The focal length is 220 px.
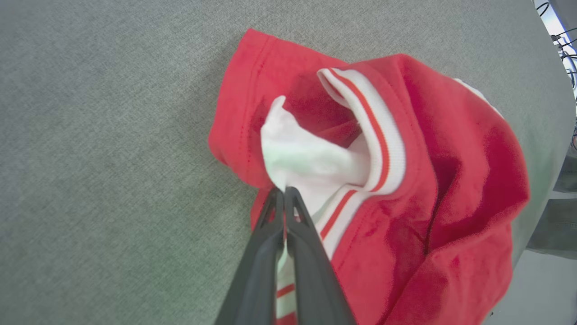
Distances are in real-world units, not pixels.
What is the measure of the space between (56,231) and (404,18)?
284 mm

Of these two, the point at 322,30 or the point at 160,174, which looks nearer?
the point at 160,174

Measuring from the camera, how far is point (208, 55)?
138 millimetres

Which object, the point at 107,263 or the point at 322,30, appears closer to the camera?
the point at 107,263

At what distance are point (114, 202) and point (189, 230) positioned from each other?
0.04m

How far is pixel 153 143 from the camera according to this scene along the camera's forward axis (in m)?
0.12

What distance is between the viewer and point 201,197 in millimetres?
127

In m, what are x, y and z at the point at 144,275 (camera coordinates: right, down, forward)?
(-0.077, 0.064, 0.115)

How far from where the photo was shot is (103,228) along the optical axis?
0.371 ft

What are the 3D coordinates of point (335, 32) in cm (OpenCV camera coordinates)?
(3.6, -9.2, 16.5)

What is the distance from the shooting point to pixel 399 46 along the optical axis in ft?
0.60

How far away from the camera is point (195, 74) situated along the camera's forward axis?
0.441ft

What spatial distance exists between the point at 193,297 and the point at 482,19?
36.6 cm

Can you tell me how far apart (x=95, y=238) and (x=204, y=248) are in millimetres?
56

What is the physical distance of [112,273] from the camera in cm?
11.2

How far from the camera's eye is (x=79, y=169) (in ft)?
0.37

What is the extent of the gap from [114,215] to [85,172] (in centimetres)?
2.8

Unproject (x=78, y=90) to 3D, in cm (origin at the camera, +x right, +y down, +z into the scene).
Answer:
(-11.8, -3.7, 11.9)

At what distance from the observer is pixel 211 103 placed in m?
0.13

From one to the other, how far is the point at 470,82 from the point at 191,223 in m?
0.27
